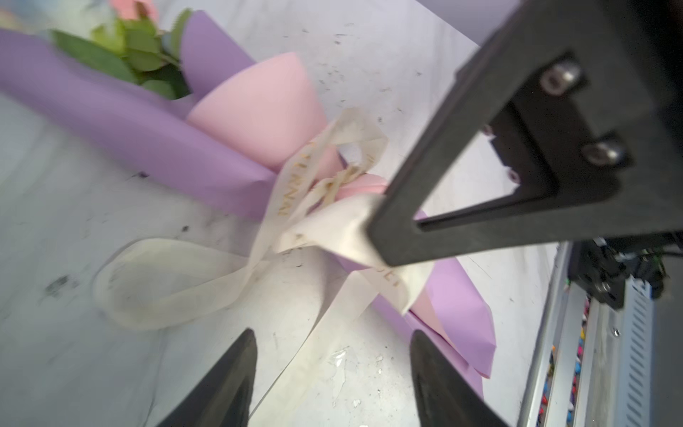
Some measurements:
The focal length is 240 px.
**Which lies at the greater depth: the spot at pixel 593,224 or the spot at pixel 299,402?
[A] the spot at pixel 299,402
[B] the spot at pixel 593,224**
[A] the spot at pixel 299,402

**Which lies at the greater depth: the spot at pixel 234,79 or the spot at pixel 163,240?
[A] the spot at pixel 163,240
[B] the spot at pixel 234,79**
[A] the spot at pixel 163,240

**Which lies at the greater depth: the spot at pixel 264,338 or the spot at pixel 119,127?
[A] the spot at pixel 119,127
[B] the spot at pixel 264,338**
[B] the spot at pixel 264,338

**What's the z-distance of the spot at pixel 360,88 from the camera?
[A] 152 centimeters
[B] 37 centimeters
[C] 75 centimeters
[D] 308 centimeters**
[B] 37 centimeters

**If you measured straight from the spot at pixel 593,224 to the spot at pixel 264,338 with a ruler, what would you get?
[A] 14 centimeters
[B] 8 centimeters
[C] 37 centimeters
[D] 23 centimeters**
[D] 23 centimeters

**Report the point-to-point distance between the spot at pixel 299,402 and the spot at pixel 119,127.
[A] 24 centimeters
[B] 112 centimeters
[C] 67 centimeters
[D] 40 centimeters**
[A] 24 centimeters

